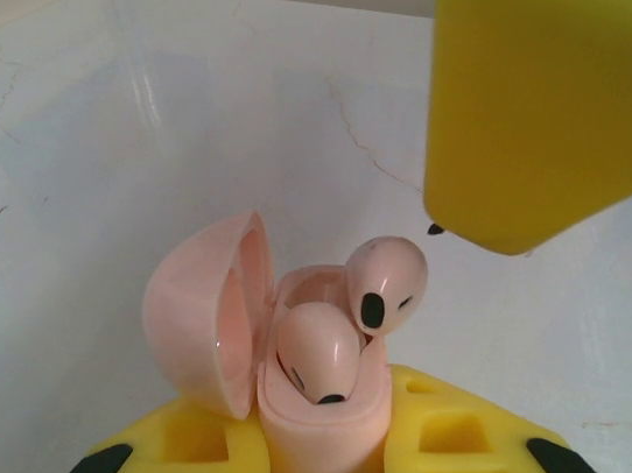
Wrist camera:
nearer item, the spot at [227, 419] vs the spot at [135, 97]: The spot at [227, 419].
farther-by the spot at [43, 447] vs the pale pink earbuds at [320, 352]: 12.0 cm.
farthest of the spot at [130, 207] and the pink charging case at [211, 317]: The spot at [130, 207].
